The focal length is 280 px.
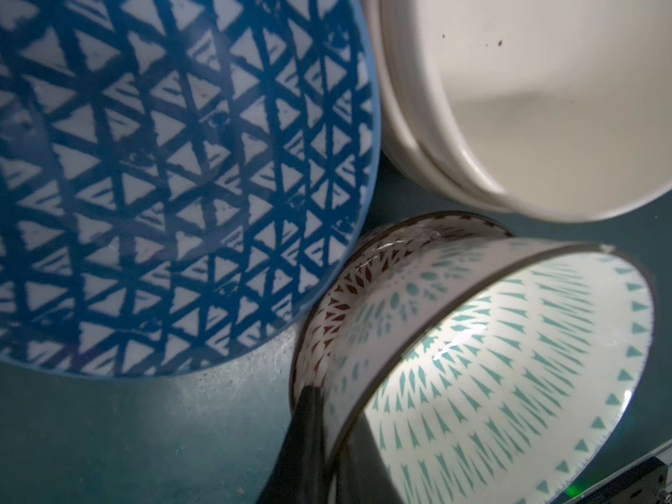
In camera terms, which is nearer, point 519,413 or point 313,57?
point 313,57

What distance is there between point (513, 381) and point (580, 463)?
0.035 meters

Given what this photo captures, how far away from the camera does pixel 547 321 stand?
12.9 cm

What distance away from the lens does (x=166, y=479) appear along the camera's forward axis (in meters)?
0.156

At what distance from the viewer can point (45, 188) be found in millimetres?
89

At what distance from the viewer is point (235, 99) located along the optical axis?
9.4cm

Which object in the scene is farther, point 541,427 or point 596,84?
point 541,427

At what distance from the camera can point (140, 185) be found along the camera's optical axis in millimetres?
99

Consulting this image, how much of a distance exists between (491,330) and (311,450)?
11.1cm

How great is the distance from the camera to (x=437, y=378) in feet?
0.507

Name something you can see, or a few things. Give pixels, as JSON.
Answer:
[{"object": "red lattice bowl", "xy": [325, 314]}]

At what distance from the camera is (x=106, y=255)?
0.098 m

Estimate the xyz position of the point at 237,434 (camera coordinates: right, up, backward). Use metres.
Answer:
(-0.056, -0.096, -0.161)

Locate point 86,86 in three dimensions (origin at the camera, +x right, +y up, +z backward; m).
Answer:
(-0.079, 0.049, -0.086)

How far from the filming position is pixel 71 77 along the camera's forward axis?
0.275ft

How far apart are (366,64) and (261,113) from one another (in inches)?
1.66

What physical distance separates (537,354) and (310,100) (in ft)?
0.469

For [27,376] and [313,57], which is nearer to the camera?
[313,57]
